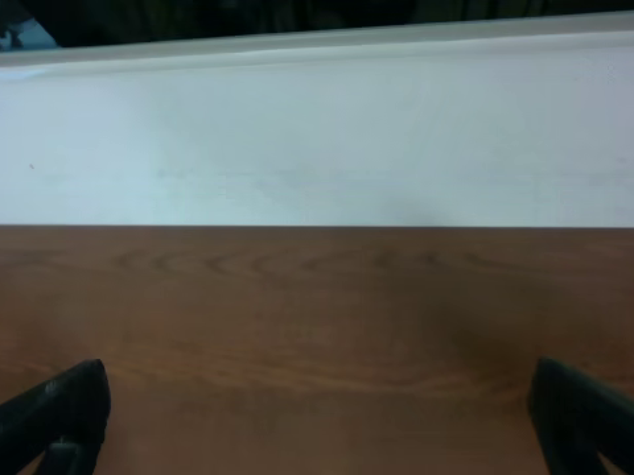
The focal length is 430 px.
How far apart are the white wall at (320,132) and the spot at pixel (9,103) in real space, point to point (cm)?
55.6 cm

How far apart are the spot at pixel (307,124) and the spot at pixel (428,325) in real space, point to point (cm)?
39.3 cm

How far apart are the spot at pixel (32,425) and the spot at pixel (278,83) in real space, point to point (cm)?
65.9 cm

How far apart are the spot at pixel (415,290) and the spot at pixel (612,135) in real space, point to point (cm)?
39.9 cm

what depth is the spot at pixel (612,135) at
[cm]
67.1 cm

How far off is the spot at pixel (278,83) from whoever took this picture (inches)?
26.5 in

